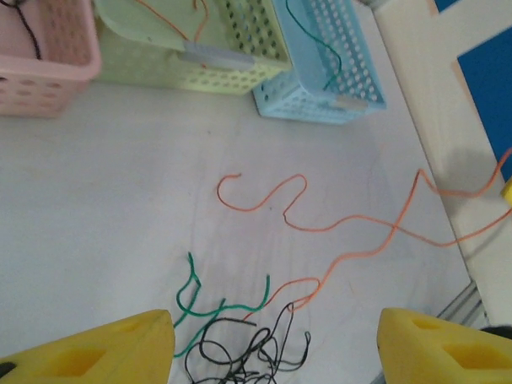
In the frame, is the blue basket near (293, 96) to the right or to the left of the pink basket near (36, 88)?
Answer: right
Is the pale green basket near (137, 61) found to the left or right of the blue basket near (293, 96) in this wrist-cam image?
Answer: left
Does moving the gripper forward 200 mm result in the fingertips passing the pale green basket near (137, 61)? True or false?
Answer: false
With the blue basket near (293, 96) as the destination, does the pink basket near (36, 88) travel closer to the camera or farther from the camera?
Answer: farther
